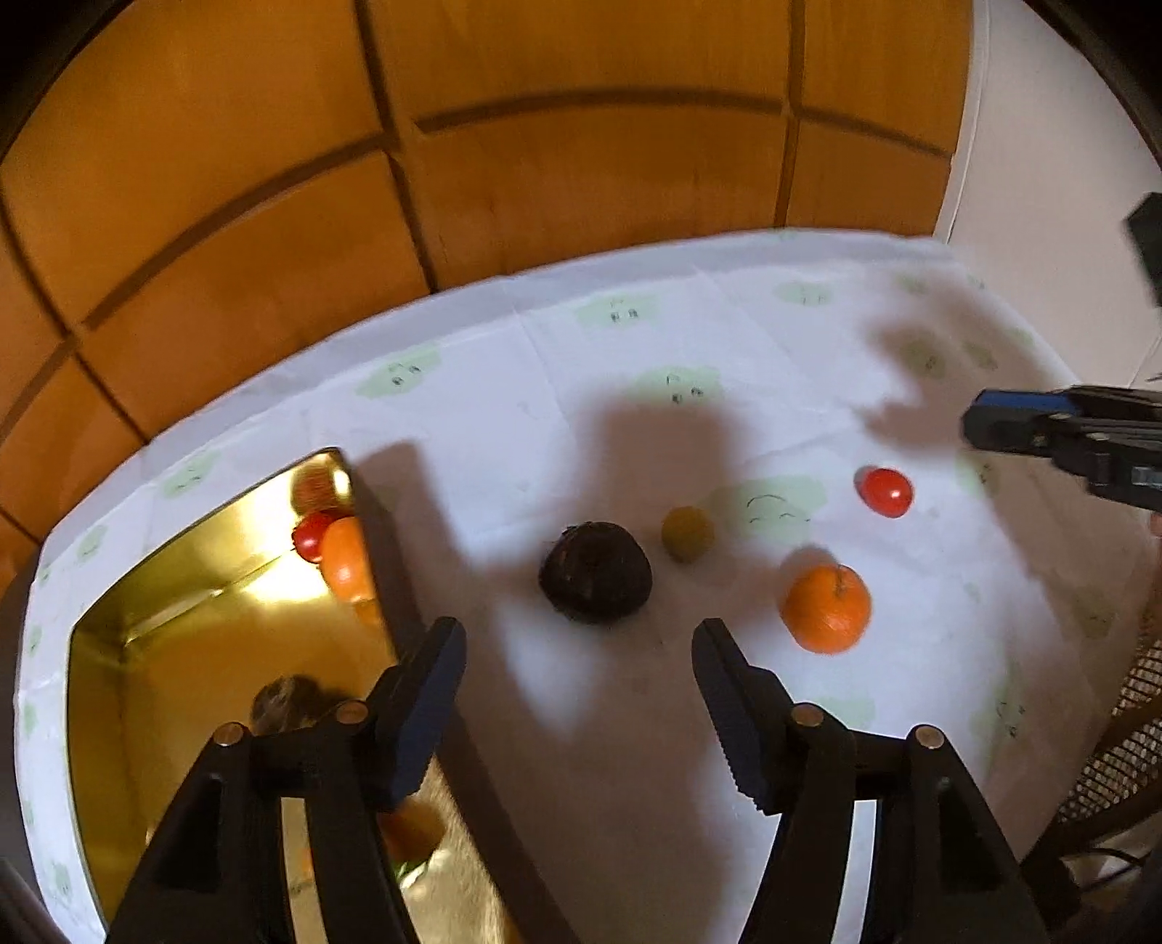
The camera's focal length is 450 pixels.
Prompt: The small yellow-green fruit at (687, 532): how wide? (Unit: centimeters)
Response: About 2.6 centimeters.

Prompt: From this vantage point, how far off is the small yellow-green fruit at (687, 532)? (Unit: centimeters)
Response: About 19.6 centimeters.

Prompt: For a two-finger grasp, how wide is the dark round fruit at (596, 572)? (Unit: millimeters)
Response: About 44 millimeters.

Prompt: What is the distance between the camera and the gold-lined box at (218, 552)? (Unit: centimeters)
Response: About 18.9 centimeters.

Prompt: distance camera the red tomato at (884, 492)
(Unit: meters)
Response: About 0.200 meters.

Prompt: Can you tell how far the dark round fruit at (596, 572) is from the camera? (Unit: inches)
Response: About 7.1 inches.

